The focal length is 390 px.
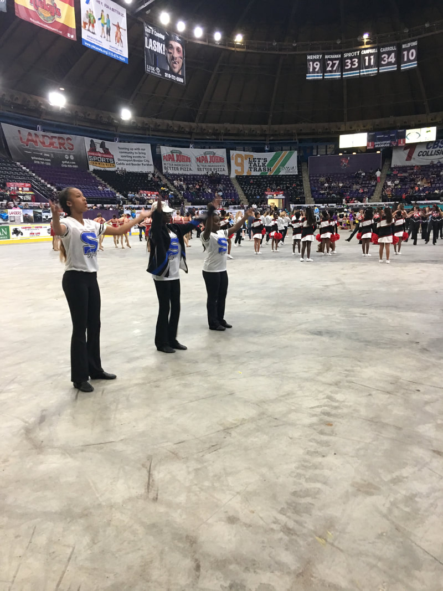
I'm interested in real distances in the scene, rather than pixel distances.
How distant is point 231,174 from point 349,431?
43.8 meters

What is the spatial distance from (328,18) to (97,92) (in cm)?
2237

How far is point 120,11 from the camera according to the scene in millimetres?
21359

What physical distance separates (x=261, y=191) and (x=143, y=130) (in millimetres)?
14386

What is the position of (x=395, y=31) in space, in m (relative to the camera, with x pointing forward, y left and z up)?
(35.41, -15.96, 24.28)

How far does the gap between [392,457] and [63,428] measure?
2.29 metres

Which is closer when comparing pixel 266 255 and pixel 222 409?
pixel 222 409

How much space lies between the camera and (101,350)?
4566 mm

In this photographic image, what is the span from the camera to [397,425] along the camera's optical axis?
9.18 feet

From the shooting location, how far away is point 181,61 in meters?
26.6

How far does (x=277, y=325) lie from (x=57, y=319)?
3.33 m

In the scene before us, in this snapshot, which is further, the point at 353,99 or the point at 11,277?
the point at 353,99

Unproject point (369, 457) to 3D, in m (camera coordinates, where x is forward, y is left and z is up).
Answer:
(2.43, -0.93, -1.02)

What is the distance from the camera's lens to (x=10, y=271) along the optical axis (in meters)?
11.1

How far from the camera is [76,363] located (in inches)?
138

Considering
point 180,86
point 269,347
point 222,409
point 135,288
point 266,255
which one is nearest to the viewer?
point 222,409

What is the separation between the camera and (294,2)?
33969 mm

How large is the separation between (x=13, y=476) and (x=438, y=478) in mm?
2510

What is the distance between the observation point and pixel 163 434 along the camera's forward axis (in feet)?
9.01

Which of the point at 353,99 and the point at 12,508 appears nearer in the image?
the point at 12,508

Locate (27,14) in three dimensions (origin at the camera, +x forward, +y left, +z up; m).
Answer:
(18.48, 9.29, 13.50)

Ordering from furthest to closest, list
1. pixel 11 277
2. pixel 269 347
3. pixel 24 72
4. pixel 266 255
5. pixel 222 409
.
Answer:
pixel 24 72, pixel 266 255, pixel 11 277, pixel 269 347, pixel 222 409

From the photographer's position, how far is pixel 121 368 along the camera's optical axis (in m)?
4.02
